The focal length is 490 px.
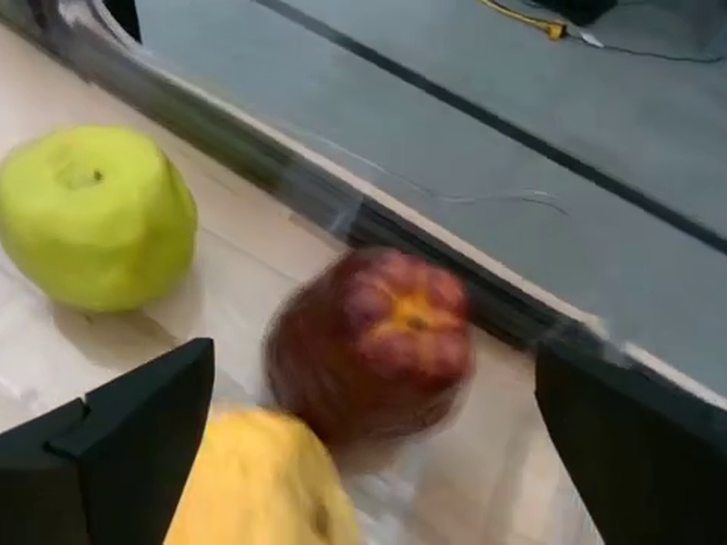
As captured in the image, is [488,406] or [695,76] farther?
[695,76]

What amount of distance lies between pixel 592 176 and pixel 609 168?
0.299 ft

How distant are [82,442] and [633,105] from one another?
2.37 meters

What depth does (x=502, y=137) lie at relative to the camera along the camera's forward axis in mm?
1756

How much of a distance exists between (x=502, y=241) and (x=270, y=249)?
1.31 m

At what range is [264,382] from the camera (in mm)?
217

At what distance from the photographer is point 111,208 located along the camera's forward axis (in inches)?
6.62

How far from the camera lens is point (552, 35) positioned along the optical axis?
7.250ft

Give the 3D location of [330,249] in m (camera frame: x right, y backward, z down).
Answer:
(-0.018, -0.264, -0.012)

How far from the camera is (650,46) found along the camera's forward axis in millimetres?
2293

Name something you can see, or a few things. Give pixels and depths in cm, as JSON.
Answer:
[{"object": "green toy apple", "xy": [93, 217], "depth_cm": 16.6}, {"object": "yellow-red toy fruit", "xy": [373, 347], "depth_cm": 14.6}]

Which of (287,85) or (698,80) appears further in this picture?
(698,80)

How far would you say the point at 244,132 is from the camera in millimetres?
276

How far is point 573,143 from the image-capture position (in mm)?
1819

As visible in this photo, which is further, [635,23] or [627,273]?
[635,23]

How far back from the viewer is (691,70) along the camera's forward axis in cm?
228.4

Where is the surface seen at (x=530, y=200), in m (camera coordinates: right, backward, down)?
(0.527, -1.609, -0.228)

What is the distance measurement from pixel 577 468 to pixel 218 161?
0.795 feet
